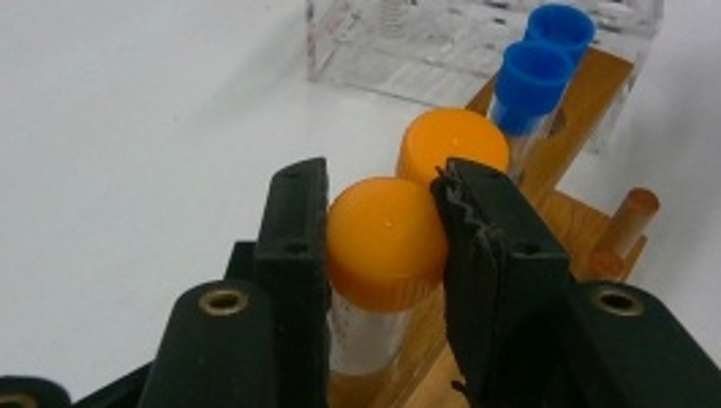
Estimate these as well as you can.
- Please compute the straight-line distance between the surface at (77, 115) and the end orange-capped tube at (382, 259).
(a) 6.9 inches
(b) 4.5 inches
(c) 10.4 inches
(d) 15.7 inches
- c
- Is the end orange-capped tube at (382, 259) nearer than 2 inches to the camera or not?
(a) Yes
(b) No
- b
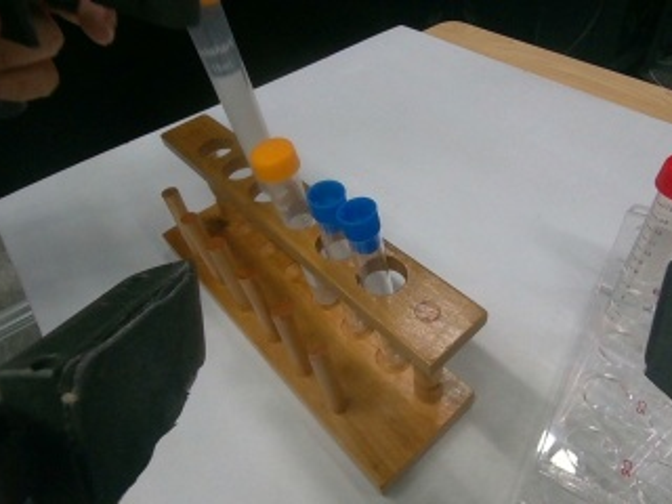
- Please compute the straight-line distance between the rack at (427, 316) and the surface at (53, 32).
(a) 8.6 inches
(b) 3.9 inches
- a
- Is the surface at (307, 439) nearer than 20 inches to the camera or not?
(a) Yes
(b) No
- a
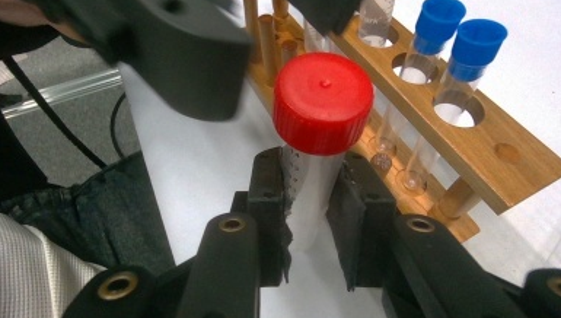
- Please compute the straight-line distance between the red-capped tube at (316, 184) and the surface at (376, 239). Use inches.
- 0.8 inches
- Is the surface at (467, 197) nearer than 12 inches to the camera or not?
(a) No
(b) Yes
- b
